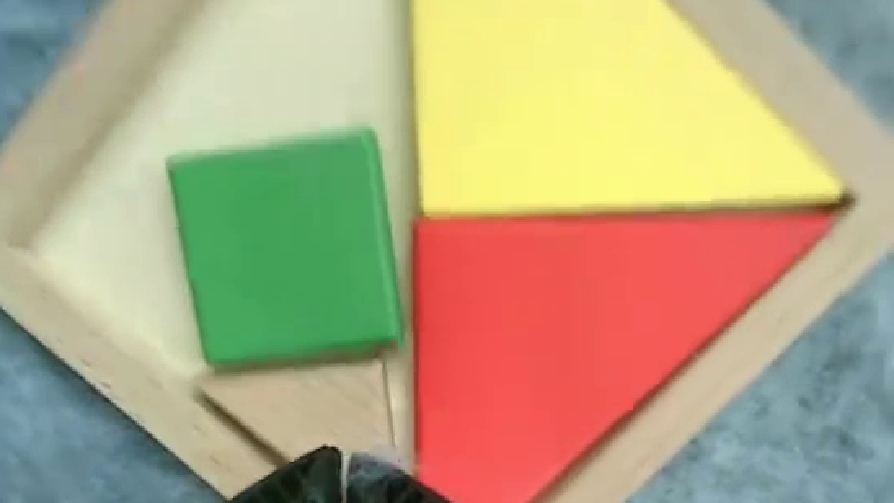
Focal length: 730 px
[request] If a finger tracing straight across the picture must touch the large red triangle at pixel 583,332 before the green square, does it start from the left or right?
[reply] right
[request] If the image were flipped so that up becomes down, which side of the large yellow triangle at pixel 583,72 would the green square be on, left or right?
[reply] left
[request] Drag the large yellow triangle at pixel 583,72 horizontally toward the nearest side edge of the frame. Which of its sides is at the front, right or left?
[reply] right
